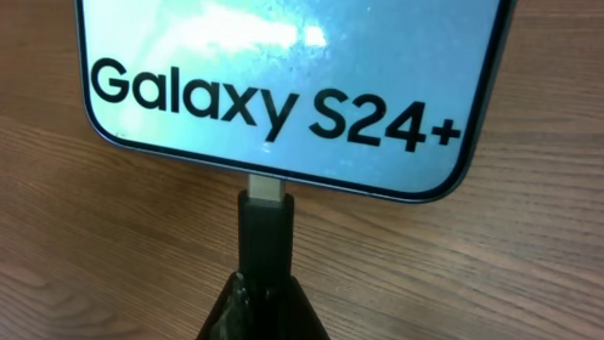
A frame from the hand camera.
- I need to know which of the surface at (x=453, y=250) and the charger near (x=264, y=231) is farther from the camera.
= surface at (x=453, y=250)
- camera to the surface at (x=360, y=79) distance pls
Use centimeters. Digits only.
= 7
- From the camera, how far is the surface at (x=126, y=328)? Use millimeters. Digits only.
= 382
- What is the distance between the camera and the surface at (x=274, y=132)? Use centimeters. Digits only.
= 8
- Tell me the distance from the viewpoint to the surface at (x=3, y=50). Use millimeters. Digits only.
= 570
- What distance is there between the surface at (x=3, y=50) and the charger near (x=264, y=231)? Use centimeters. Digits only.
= 70
